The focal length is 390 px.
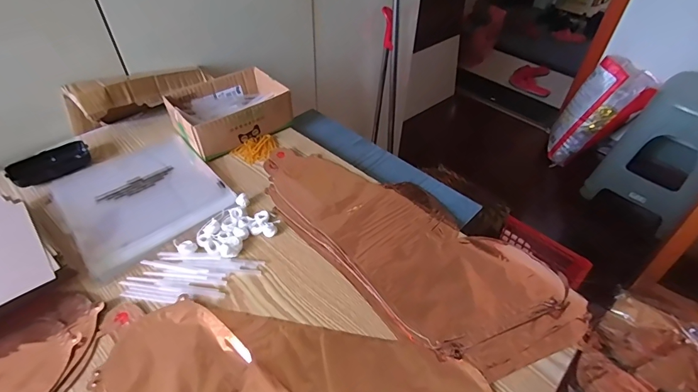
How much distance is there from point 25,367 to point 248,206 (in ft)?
0.988

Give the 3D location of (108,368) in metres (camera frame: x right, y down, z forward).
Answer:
(-0.254, 0.182, 0.408)

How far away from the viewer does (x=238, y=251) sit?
510mm

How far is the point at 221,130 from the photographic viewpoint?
0.629m

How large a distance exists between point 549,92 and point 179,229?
2.509 metres

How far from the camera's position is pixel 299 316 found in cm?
45.4

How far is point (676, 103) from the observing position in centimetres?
141.4

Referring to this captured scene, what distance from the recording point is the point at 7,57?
1.897ft

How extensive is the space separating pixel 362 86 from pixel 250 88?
60.8 centimetres

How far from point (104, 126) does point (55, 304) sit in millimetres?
382

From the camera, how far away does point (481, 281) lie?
1.608ft

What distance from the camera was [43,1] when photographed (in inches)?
23.07

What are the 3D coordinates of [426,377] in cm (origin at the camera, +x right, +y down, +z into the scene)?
(8.1, 19.1, 40.5)

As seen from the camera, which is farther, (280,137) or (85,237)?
(280,137)

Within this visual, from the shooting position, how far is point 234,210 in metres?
0.560

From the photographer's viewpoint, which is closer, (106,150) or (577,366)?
(106,150)

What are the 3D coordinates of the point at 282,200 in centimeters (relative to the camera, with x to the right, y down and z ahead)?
(-10.0, 0.6, 58.4)

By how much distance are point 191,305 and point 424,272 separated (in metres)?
0.287

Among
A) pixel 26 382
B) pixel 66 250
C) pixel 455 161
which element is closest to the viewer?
pixel 26 382

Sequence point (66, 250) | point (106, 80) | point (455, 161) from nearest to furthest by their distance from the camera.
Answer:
point (66, 250) → point (106, 80) → point (455, 161)

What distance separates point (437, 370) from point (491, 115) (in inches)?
79.07

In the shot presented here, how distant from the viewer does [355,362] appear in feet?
1.374

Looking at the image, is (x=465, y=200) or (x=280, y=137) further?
(x=280, y=137)
